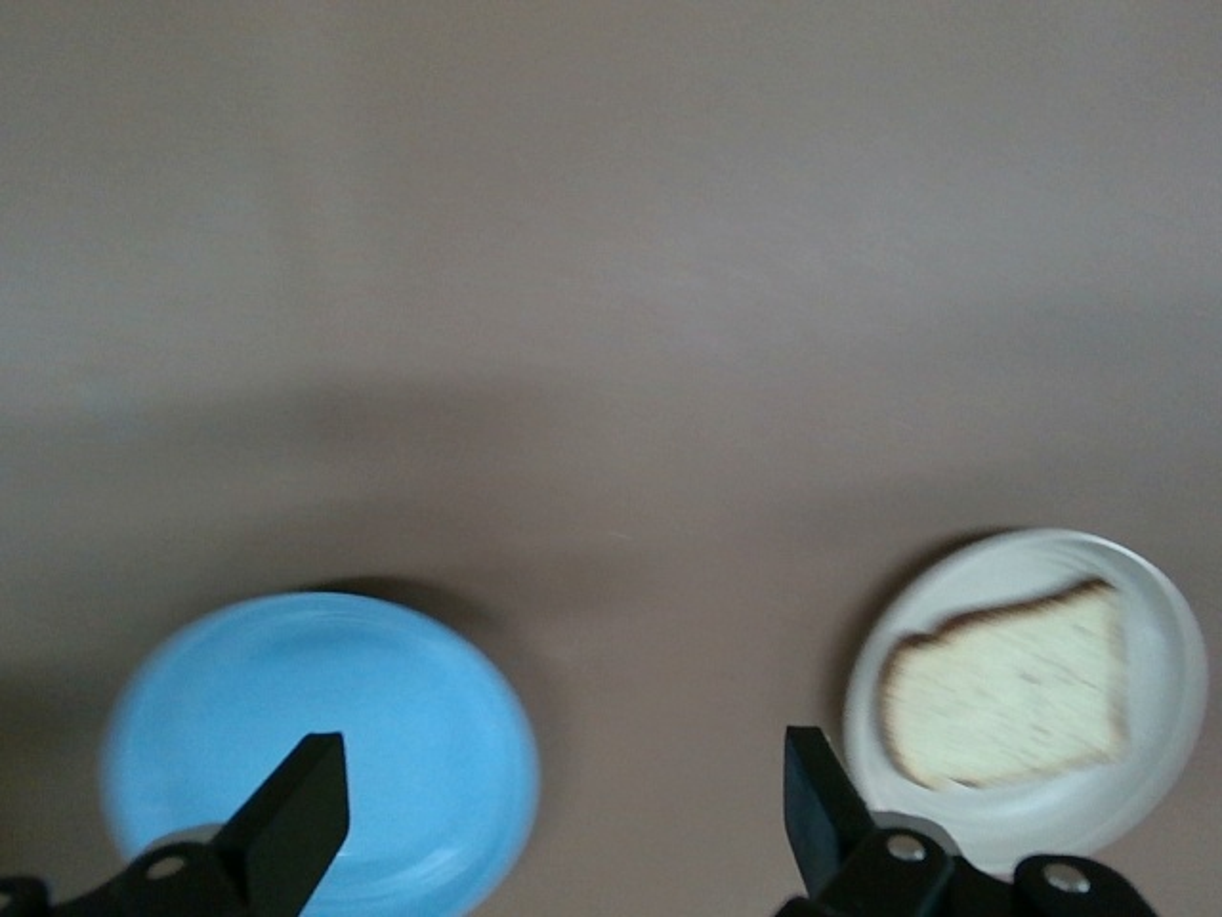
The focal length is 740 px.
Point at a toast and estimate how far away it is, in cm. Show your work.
Location: (1011, 688)
Endpoints: (884, 726), (1123, 664)
Apparent size = sqrt((1123 - 884)^2 + (726 - 664)^2) = 247 px
Actual size ≈ 14.3 cm
Depth = focal length * actual size / apparent size = 740 * 14.3 / 247 = 42.8 cm
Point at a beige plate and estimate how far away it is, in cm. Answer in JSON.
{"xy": [1175, 688], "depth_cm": 41.4}
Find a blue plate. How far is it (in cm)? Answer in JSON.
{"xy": [287, 698], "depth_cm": 37.3}
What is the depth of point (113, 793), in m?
0.379
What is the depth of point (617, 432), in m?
0.373
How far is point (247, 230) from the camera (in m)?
0.336
